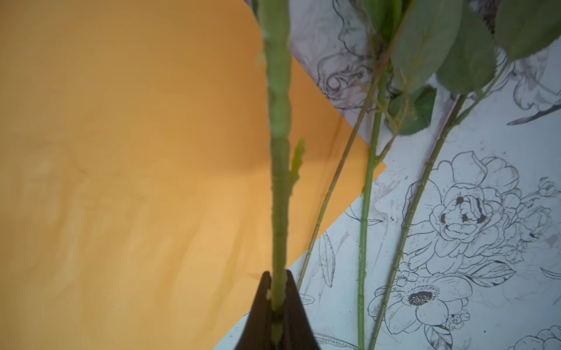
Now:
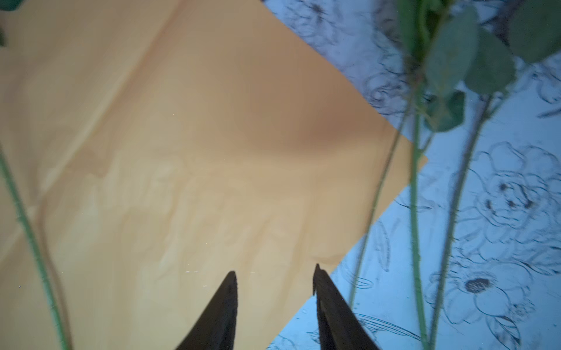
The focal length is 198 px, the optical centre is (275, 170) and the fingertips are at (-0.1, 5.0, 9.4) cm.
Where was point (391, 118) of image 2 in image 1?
[347, 114]
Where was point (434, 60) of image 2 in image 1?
[405, 42]
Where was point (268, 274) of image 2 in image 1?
[196, 293]
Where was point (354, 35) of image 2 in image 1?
out of view
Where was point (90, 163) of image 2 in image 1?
out of view
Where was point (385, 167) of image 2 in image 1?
[334, 176]
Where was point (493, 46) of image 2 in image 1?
[475, 32]
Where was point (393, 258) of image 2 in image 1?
[337, 273]
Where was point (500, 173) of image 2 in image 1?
[459, 185]
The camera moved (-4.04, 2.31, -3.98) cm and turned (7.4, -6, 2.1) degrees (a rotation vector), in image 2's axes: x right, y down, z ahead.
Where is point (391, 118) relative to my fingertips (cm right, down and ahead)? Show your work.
In image 1: (347, 114)
Lens distortion: small
Corrected for the turn = (347, 114) rotated by (-7.4, 6, -2.1) degrees = (367, 136)
Disparity in x = 367 - 391 = -24 px
Pixels from centre = 367 - 275 = 92 px
Depth = (focal length * move right - pixels from centre * move ahead) / disparity = (198 * (-4.04) - 92 * (-3.98)) / (-24) = (-799.92 - (-366.16)) / (-24) = -433.76 / (-24) = 18.1 cm
Right of the camera ≈ 10.6 cm
Down from the camera ≈ -4.5 cm
From the fingertips = (right, down, depth) - fingertips = (10.6, -4.5, 18.1) - (-0.1, 5.0, 9.4) = (10.7, -9.5, 8.7) cm
Is that point where the fingertips would close? no
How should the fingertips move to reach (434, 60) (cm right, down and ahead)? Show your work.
In image 1: (405, 42)
Lens distortion: small
Corrected for the turn = (405, 42) rotated by (-7.4, 6, -2.1) degrees = (421, 63)
Disparity in x = 421 - 434 = -13 px
Pixels from centre = 421 - 275 = 146 px
Depth = (focal length * move right - pixels from centre * move ahead) / disparity = (198 * (-4.04) - 146 * (-3.98)) / (-13) = (-799.92 - (-581.08)) / (-13) = -218.84 / (-13) = 16.8 cm
Right of the camera ≈ 13.6 cm
Down from the camera ≈ -8.8 cm
From the fingertips = (right, down, depth) - fingertips = (13.6, -8.8, 16.8) - (-0.1, 5.0, 9.4) = (13.7, -13.8, 7.4) cm
Is that point where the fingertips would close? no
